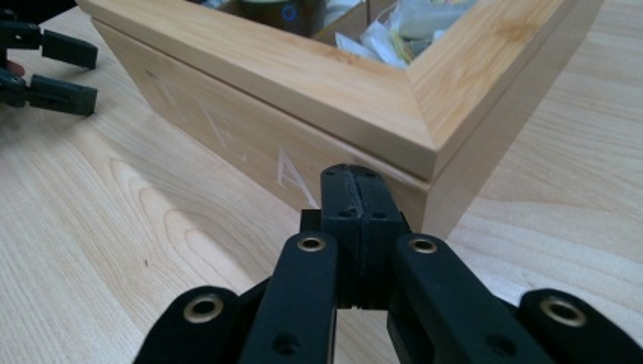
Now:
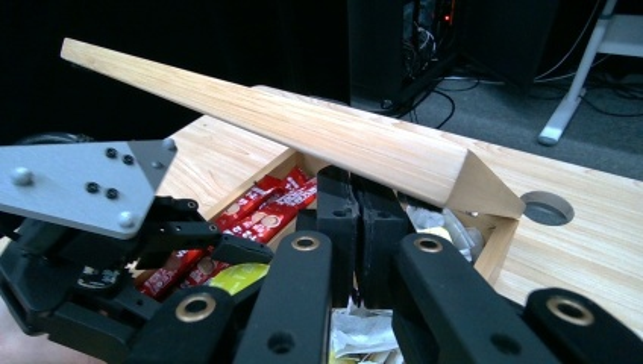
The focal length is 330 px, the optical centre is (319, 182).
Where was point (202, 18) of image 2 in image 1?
out of view
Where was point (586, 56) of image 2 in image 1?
out of view
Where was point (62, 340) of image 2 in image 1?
moved
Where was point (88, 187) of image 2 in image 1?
out of view
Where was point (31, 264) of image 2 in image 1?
out of view
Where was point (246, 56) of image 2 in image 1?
out of view
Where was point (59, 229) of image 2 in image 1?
out of view
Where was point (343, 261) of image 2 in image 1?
on the gripper
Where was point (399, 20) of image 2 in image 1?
out of view
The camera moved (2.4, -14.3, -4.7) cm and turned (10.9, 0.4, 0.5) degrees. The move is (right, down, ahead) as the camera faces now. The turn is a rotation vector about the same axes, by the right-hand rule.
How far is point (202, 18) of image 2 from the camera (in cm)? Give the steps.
Same point in image 1: out of view, so can't triangulate
Depth ≈ 100.4 cm
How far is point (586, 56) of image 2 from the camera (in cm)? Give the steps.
Same point in image 1: out of view, so can't triangulate
Depth ≈ 137.4 cm
